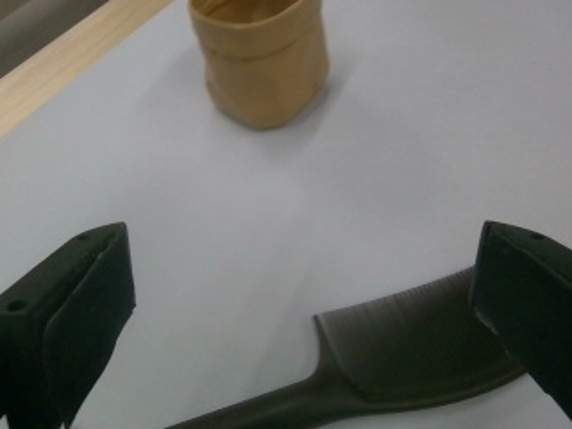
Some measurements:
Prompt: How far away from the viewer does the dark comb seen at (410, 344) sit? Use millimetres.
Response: 177

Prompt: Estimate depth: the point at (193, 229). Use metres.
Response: 0.223

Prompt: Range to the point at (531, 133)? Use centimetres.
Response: 25.4

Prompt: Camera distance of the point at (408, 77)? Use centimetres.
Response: 28.8

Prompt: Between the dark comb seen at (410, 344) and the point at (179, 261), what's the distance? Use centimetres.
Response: 12.4

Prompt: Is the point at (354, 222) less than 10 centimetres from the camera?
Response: no

